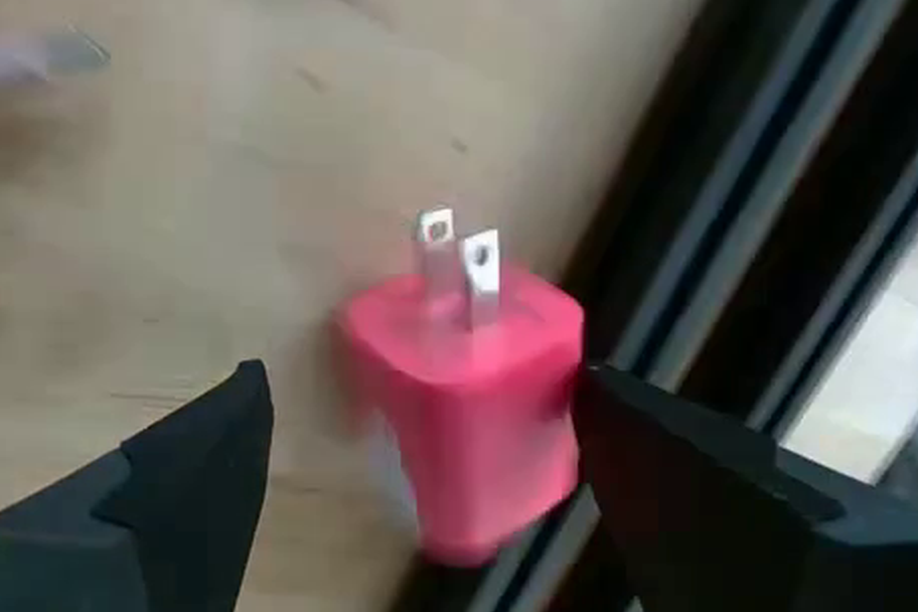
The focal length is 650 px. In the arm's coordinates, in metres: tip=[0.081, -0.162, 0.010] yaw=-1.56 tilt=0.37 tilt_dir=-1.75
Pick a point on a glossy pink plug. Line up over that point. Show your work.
Glossy pink plug: pixel (474, 403)
Spot straight below the gripper: (433, 394)
Error right in the picture ≈ 0.001 m
Error up in the picture ≈ 0.005 m
Picture right, in the arm's axes = (cos(yaw), sin(yaw)) = (cos(-1.56), sin(-1.56)) = (0.011, -1.000)
Picture up, in the arm's axes = (-sin(yaw), cos(yaw)) = (1.000, 0.011)
Move = error right * picture right + error up * picture up = 0.001 * (0.011, -1.000) + 0.005 * (1.000, 0.011) = (0.005, -0.001) m
Goal = tip + move = (0.081, -0.162) + (0.005, -0.001) = (0.086, -0.163) m
Length of the move = sqrt(0.005^2 + (-0.001)^2) = 0.005 m
Lined up already (within 0.02 m)? 0.005 < 0.02, so yes
